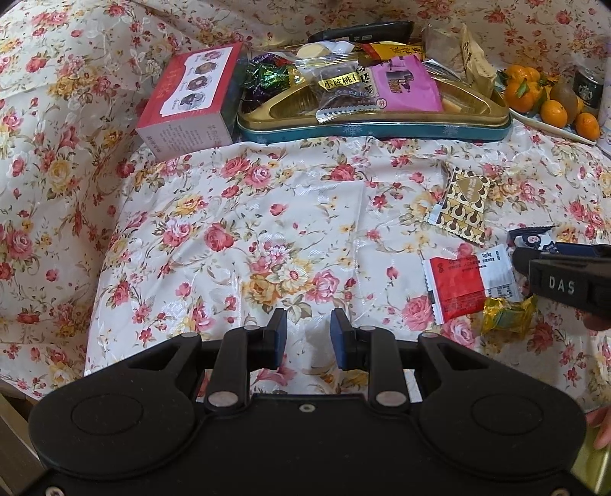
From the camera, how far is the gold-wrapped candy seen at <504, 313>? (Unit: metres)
About 0.153 m.
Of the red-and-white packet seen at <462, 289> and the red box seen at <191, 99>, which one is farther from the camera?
The red box.
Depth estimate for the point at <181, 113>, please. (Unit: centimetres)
About 22.9 cm.
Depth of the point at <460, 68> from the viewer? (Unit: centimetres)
About 24.4 cm.
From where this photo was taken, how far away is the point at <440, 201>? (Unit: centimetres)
About 20.8 cm.
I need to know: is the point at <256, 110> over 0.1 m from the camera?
Yes.
